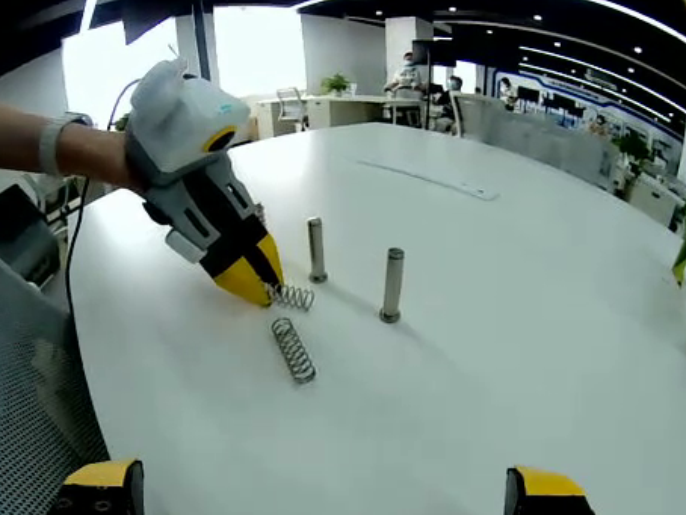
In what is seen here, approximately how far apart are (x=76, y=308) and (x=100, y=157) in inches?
7.30

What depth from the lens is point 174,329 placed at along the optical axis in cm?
23.5

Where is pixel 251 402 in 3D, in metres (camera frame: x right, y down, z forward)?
(-0.057, 0.090, 0.180)

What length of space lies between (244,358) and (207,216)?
0.117 metres

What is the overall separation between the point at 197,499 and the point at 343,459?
85mm

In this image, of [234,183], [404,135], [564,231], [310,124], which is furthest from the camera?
[310,124]

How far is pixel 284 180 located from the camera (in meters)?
0.562

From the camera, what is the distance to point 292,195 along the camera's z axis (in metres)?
0.492

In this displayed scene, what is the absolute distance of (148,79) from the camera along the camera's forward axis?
14.8 cm

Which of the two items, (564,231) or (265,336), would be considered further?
(564,231)

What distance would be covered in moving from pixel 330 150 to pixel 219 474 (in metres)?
0.748

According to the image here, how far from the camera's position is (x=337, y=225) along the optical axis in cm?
39.3

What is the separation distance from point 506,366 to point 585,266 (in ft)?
0.819

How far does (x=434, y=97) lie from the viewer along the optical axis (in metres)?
3.444

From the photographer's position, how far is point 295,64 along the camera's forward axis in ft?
13.870

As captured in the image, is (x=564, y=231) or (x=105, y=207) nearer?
(x=564, y=231)

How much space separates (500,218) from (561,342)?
250mm

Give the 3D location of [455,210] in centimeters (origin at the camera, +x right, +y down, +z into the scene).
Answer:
(16.3, -7.2, 44.5)

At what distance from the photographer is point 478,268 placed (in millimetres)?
316

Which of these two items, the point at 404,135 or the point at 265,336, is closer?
the point at 265,336

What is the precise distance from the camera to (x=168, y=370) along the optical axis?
0.648 feet

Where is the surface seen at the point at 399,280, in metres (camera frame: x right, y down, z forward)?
(0.041, 0.016, 0.229)

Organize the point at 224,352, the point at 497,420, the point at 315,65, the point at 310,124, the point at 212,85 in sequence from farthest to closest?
the point at 315,65, the point at 310,124, the point at 224,352, the point at 212,85, the point at 497,420
